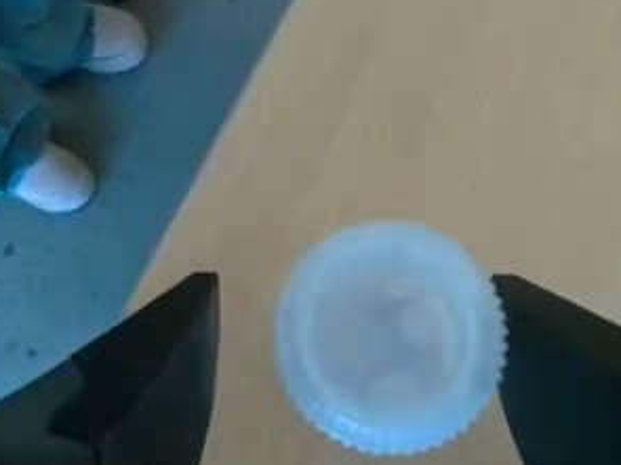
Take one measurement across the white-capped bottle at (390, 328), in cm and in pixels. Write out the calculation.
True size ~ 3.2 cm
Edge pixels: (390, 221), (390, 455)
Size in the image = 455 - 221 = 234 px
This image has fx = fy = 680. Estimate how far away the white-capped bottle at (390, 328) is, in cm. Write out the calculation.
Depth = focal length * true size / size in the image = 680 * 3.2 / 234 = 9.3 cm
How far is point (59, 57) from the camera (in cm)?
103.9
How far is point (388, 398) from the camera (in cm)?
9.1
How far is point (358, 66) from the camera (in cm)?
16.3
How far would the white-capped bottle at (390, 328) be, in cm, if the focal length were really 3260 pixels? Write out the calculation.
Depth = focal length * true size / size in the image = 3260 * 3.2 / 234 = 44.6 cm
